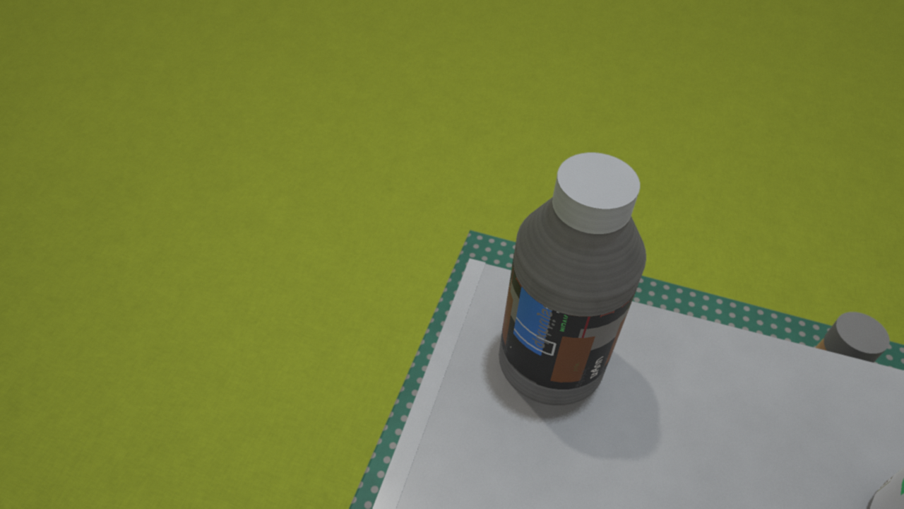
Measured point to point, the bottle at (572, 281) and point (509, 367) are 7.8 cm apart.
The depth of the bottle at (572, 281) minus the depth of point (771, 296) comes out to -133.2 cm.
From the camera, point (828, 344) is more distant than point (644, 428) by 10.1 cm.
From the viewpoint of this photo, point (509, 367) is 32.3 cm away.
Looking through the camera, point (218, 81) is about 206.5 cm away.
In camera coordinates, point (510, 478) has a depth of 29.9 cm.
